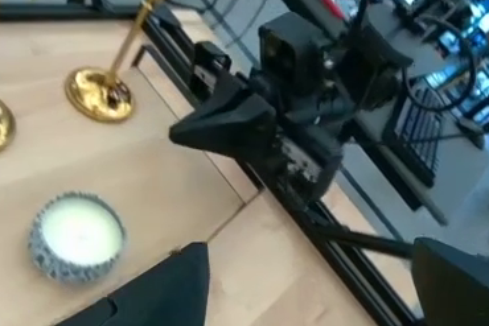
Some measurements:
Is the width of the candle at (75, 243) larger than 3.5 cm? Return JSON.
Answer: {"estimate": true}
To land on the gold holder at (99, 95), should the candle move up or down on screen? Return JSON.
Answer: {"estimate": "up"}
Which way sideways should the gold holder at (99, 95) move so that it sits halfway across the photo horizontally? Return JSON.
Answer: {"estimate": "right"}
